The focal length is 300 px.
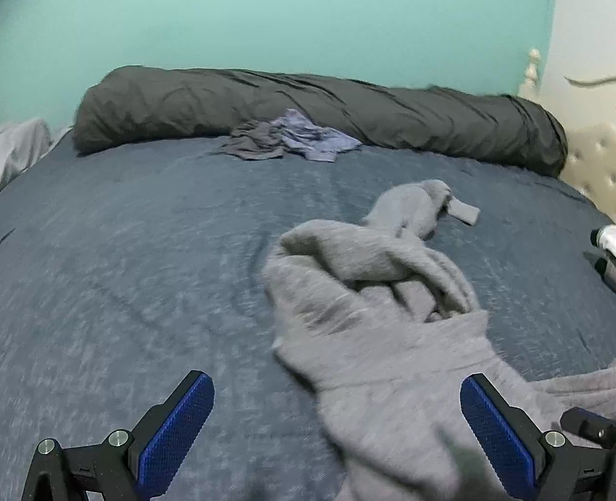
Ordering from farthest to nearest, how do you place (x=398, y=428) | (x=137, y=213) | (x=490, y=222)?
(x=490, y=222) → (x=137, y=213) → (x=398, y=428)

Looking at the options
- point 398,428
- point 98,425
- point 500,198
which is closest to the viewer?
point 398,428

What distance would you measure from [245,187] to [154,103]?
476 millimetres

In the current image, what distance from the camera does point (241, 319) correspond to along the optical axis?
0.921 ft

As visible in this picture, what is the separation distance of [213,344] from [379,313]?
14.9 cm

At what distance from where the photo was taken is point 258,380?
23.0 cm

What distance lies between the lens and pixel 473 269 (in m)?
0.39

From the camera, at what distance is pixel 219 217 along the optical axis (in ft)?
1.43

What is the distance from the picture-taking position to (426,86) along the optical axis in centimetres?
101.9

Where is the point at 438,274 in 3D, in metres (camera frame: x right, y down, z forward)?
(0.104, 0.018, 0.224)

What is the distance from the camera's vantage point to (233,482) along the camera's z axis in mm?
160

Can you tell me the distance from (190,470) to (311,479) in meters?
0.09

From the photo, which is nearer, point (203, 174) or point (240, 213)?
point (240, 213)

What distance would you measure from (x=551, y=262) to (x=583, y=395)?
12.88 inches

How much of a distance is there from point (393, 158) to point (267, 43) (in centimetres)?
64.6

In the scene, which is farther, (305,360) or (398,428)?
(305,360)

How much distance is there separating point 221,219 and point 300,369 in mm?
290

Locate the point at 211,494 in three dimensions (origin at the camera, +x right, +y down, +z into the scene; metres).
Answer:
(-0.072, 0.163, 0.149)

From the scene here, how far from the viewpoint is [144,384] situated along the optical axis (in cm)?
20.9

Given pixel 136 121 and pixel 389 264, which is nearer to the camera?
pixel 389 264

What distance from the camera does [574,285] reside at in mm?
380

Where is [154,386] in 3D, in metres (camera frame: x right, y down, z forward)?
(-0.131, 0.108, 0.210)

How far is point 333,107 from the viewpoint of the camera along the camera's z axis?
0.81 meters
